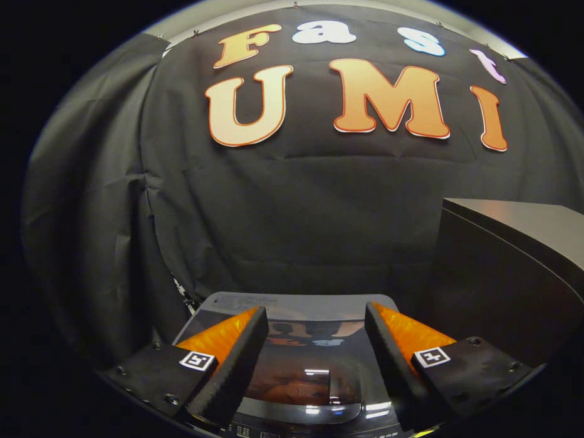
- Is the surface at (188, 131) less than 100 cm away from where the picture was taken? (Y/N)
- Y
- The surface at (262, 253) — depth? Answer in a sentence.
- Seen from the camera, the surface at (262, 253) lies at a depth of 70.7 cm.
- Taking 18 cm as the threshold, is the surface at (457, 105) beyond it from the camera? (Y/N)
- Y
- How far does the surface at (175, 254) lie from the point of view of this shot? Answer in a sentence.
- The distance between the lens and the surface at (175, 254) is 68.3 cm.
- Please tell me the depth of the surface at (192, 234) as seen from the camera. Answer in a sentence.
- In camera coordinates, the surface at (192, 234) has a depth of 73.4 cm.
- What's the z-distance of the surface at (297, 87) from the camera? Answer in a sentence.
- The estimated depth of the surface at (297, 87) from the camera is 48.7 cm.
